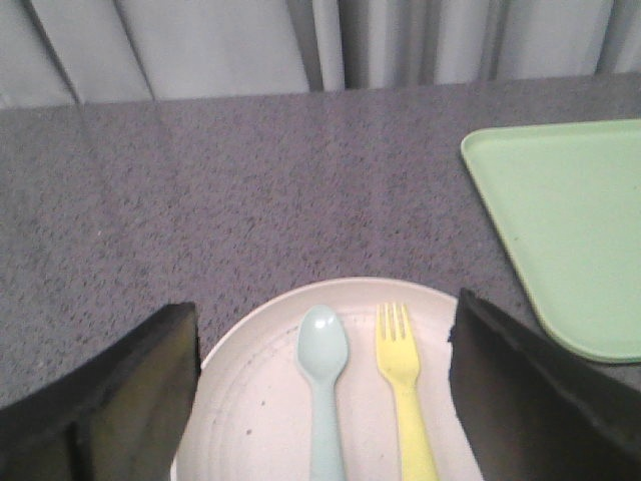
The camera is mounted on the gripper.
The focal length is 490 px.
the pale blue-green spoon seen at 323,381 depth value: 11.3 inches
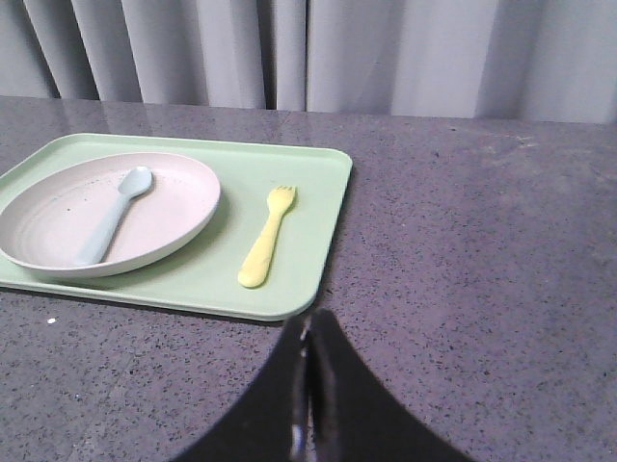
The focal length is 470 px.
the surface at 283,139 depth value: 24.1 inches
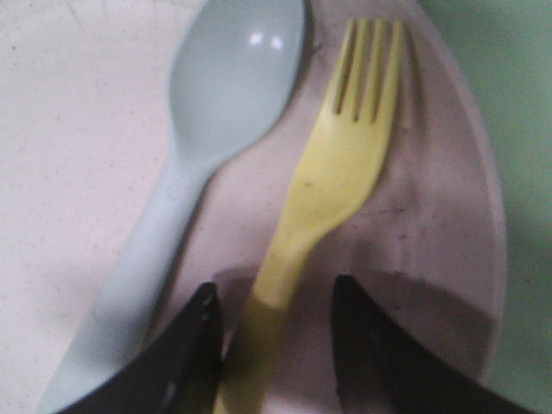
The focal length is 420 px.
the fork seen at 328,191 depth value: 4.4 inches
